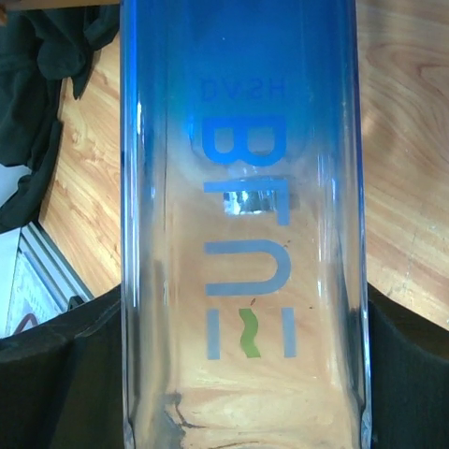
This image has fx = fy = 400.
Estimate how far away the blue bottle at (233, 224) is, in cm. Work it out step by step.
True span ≈ 5.5 cm
Endpoints: (123, 225), (363, 223)
Span in pixels = sqrt((363 - 123)^2 + (225 - 223)^2) = 240 px
Distance from the camera = focal length * true span / span in pixels = 400 * 5.5 / 240 = 9.2 cm
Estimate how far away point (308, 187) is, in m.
0.09
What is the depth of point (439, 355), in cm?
6.8
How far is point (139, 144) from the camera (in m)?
0.09
